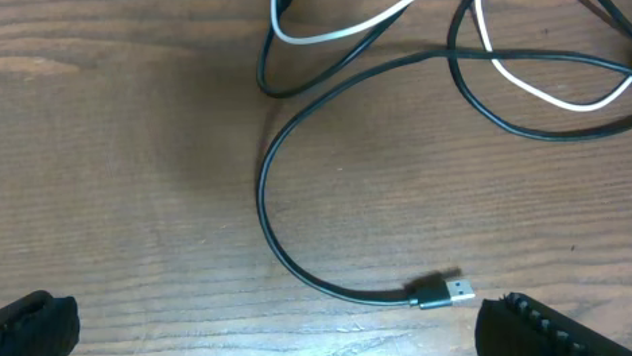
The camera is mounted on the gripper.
The depth at the point at column 34, row 103 is 24.9 centimeters.
The depth of the point at column 446, row 194 is 26.4 centimeters.
The real-world distance between the point at column 461, row 344 and the point at column 34, row 103 is approximately 28.8 centimeters.
Going straight from the point at column 19, row 70 to the point at column 433, row 193 covers 26.0 centimeters.
In the real scene, the point at column 598, row 135 and the point at column 446, row 194 are separated by 10.0 centimeters, point to point.
The point at column 598, row 135 appears at a camera distance of 27.4 centimeters.
